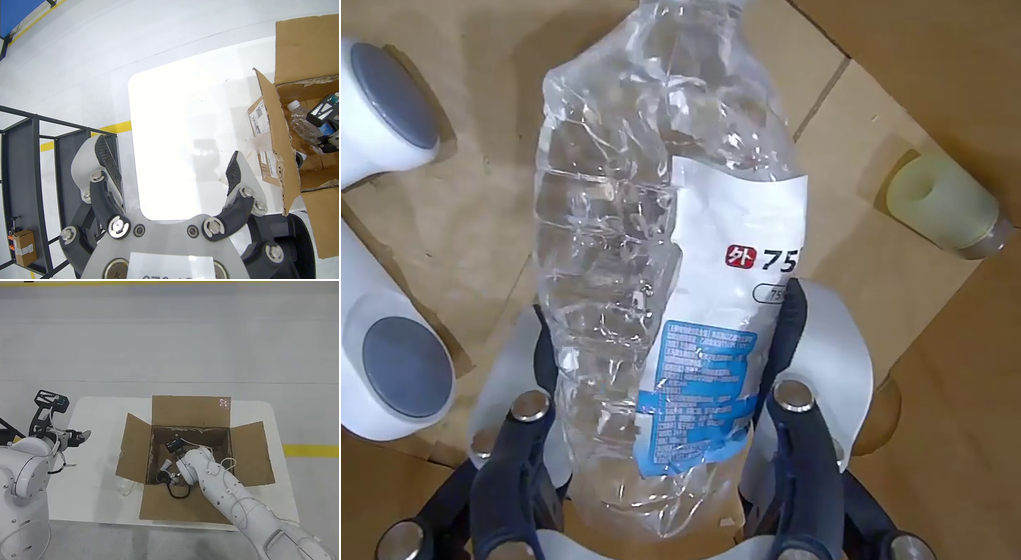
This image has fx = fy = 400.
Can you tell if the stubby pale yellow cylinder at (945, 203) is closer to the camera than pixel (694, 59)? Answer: no
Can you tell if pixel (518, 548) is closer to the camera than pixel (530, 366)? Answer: yes
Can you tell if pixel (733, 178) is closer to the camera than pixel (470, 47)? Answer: yes
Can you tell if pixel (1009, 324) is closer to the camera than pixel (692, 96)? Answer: no
